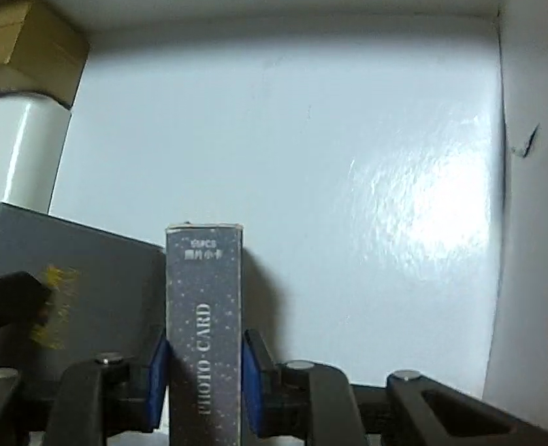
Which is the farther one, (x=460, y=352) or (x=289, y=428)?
(x=460, y=352)

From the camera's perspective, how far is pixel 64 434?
0.211 ft

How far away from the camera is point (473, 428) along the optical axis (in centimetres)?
7.4

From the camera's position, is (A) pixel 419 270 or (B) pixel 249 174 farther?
(B) pixel 249 174

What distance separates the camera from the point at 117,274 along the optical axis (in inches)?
7.84

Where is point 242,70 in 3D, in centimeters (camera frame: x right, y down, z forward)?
(-1.4, -7.6, 23.5)

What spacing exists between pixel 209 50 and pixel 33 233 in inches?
5.08

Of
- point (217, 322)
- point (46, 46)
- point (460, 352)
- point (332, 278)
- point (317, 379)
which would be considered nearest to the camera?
point (317, 379)

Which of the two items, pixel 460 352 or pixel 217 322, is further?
pixel 460 352

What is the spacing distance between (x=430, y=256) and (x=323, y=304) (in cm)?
4.8

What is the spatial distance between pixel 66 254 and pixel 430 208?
6.21 inches

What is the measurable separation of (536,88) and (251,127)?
0.133 metres

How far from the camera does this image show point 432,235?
0.637ft

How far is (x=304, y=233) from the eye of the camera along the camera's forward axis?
0.211 metres

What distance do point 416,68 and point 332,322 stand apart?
0.389ft

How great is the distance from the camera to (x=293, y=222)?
21.3 cm

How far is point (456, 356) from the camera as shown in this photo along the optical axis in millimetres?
181

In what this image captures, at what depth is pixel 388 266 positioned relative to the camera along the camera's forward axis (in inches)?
7.76

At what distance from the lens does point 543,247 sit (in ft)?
0.402

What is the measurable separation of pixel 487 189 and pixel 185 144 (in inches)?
5.64

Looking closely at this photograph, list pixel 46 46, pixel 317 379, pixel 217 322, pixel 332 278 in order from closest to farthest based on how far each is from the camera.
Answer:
1. pixel 317 379
2. pixel 217 322
3. pixel 332 278
4. pixel 46 46

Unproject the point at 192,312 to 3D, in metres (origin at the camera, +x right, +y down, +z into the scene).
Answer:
(-0.022, 0.024, 0.130)

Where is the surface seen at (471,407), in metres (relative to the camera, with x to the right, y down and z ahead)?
(0.036, 0.032, 0.077)
